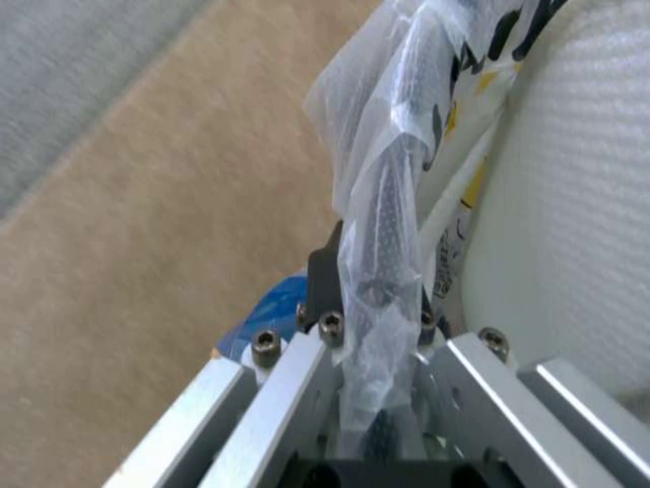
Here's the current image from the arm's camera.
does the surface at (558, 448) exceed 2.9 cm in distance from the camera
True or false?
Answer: true
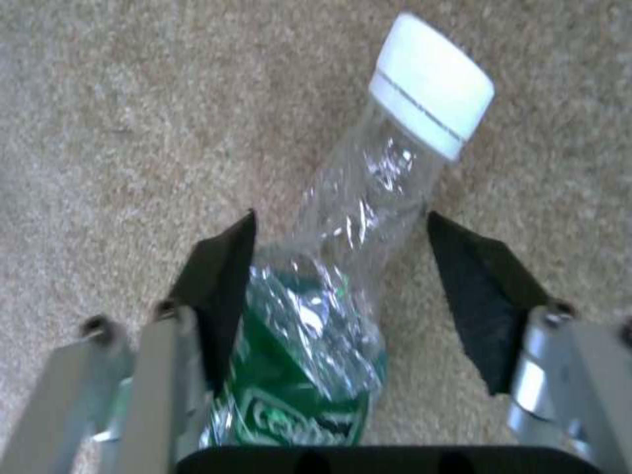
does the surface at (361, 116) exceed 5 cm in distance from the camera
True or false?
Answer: true
